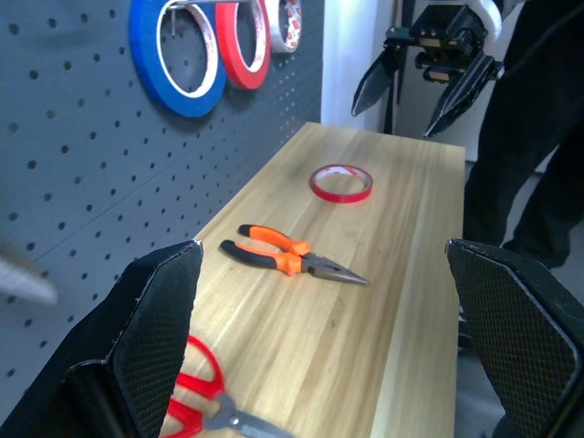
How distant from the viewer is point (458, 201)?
47.8 cm

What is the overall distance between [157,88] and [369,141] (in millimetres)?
410

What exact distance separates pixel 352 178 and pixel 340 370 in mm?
300

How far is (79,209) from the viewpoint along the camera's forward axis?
10.33 inches

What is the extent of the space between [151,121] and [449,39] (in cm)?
26.3

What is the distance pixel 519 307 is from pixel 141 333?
0.241 ft

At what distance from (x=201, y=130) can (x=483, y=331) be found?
0.347 m

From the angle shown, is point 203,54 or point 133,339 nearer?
point 133,339

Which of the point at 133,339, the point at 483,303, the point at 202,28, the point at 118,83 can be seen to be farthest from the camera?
the point at 202,28

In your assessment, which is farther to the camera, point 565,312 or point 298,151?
point 298,151

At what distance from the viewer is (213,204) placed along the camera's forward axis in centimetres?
43.3

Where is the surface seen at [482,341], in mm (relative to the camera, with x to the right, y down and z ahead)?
(46, 28, 85)

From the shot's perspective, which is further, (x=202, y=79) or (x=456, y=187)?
(x=456, y=187)

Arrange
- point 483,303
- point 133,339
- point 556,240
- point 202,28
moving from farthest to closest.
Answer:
point 556,240 > point 202,28 > point 483,303 > point 133,339

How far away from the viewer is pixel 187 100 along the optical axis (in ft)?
1.065

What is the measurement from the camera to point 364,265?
1.232 feet

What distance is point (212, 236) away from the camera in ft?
1.346

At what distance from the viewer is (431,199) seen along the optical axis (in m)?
0.477

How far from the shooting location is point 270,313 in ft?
1.071

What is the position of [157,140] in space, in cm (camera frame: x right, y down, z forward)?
(-11.9, -7.3, 32.0)

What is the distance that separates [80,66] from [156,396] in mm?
243

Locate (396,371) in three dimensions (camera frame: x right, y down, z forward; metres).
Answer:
(0.083, 0.117, 0.280)

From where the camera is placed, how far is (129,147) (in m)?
0.289
